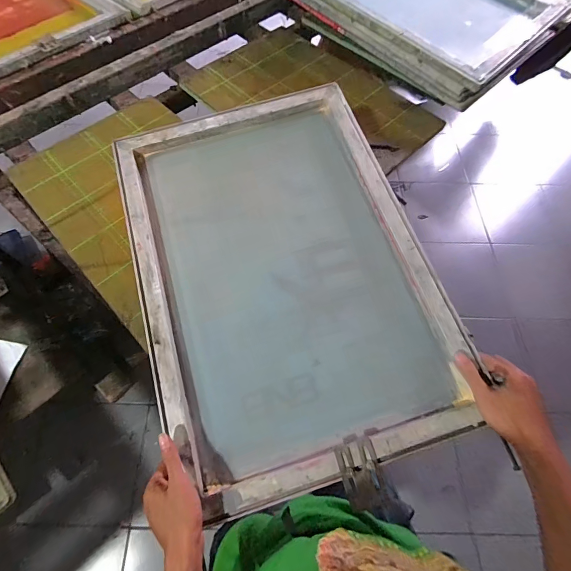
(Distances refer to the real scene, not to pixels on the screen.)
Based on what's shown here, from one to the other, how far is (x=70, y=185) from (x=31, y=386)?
35.56 inches

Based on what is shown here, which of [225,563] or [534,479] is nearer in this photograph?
[534,479]

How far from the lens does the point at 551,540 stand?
44.2 cm

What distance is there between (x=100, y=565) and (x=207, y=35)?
1.860m

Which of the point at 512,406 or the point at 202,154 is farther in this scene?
the point at 202,154

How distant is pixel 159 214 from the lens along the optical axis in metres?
0.647

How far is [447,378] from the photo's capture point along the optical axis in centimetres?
57.1

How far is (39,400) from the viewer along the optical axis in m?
1.291

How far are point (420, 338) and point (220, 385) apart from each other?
0.328 m

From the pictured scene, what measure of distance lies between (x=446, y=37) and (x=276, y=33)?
1.622 ft

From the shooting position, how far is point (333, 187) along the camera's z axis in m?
0.660

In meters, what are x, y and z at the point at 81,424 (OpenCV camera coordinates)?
(-0.806, 0.547, 1.391)

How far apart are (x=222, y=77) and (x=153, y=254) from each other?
0.643 m

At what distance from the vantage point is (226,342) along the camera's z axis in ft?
1.915

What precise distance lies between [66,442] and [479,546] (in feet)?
4.993

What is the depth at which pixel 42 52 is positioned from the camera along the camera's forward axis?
2.880ft

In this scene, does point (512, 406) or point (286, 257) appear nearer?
point (512, 406)

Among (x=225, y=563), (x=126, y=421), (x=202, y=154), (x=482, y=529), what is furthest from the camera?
(x=126, y=421)

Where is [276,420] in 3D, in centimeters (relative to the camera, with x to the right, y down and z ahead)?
(-1.5, 20.2, 54.7)

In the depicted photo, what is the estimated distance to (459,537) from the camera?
1.328 m

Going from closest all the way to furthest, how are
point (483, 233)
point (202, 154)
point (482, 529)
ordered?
point (202, 154) → point (482, 529) → point (483, 233)

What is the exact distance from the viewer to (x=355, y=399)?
1.831ft

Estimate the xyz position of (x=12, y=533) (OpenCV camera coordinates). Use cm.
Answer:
(-96.7, 87.2, 125.9)
